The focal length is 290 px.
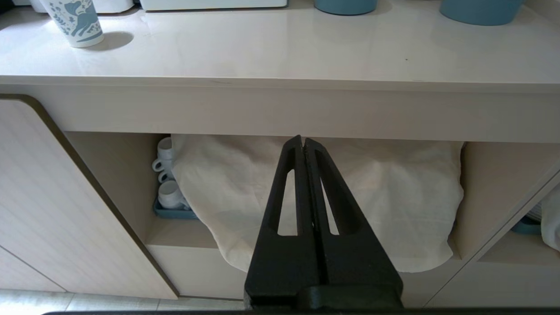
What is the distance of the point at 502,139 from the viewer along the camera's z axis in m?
0.431

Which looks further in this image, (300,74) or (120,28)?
(120,28)

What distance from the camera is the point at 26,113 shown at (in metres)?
0.443

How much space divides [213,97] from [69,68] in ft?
0.697

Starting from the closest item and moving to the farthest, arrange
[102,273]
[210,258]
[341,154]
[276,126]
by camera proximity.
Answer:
1. [276,126]
2. [341,154]
3. [210,258]
4. [102,273]

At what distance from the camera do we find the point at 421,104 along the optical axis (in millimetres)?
394

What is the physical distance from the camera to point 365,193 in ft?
2.197

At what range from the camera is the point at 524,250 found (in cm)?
72.8

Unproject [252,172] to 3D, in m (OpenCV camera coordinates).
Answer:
(-0.067, 0.034, 0.708)

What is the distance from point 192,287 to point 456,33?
96.9 cm

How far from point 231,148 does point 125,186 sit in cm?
25.9

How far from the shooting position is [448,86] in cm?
37.1

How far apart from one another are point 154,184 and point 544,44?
2.802 ft

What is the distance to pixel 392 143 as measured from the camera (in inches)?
26.48

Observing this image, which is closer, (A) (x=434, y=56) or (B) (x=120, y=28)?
(A) (x=434, y=56)

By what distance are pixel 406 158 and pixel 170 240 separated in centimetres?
62.0

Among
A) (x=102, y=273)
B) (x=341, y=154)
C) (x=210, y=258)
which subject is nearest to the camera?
(x=341, y=154)

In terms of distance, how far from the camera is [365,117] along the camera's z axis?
16.38 inches

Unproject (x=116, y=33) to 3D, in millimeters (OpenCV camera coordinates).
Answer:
(-280, -211, 495)

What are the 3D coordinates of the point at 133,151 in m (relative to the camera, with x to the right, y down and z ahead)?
(-0.350, -0.016, 0.695)

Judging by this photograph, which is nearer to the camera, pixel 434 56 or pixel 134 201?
pixel 434 56

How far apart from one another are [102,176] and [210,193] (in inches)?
9.31

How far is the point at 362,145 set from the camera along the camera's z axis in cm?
66.4
